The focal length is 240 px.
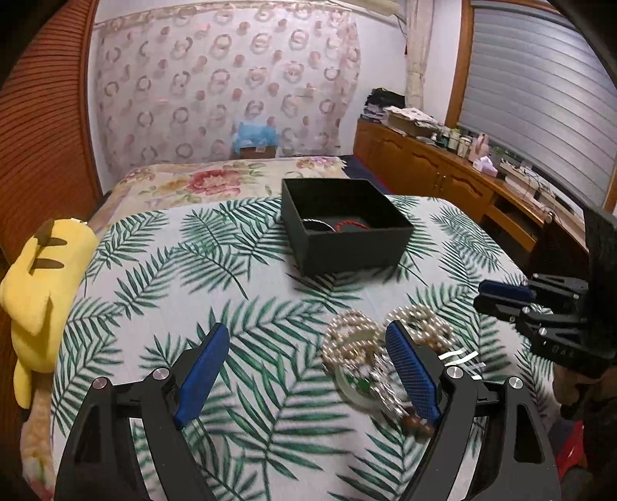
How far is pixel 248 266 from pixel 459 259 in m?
0.300

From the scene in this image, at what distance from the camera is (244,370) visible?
0.169 meters

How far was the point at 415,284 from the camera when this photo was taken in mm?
260

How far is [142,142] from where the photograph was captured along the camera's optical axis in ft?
4.774

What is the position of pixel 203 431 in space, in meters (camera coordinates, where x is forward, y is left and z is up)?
(0.125, 0.075, -0.121)

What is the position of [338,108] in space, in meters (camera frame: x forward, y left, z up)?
(1.844, -0.275, 1.419)

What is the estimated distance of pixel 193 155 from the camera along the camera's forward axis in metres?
1.734

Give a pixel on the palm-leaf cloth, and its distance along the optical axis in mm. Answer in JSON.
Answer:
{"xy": [239, 278], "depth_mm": 240}

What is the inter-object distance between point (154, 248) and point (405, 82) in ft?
8.755

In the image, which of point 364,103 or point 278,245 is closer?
point 278,245

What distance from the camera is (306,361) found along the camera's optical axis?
0.181m

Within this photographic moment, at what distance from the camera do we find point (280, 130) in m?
1.865

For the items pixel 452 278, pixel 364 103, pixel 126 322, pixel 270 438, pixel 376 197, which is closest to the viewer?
pixel 270 438

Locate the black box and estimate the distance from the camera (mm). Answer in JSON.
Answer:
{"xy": [347, 235], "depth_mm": 223}

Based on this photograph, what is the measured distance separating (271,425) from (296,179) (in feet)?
0.915

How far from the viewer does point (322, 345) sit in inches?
7.55

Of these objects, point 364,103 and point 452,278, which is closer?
point 452,278

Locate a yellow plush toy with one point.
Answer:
(42, 292)

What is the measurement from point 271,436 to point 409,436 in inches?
4.13

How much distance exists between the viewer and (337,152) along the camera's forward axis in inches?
83.81
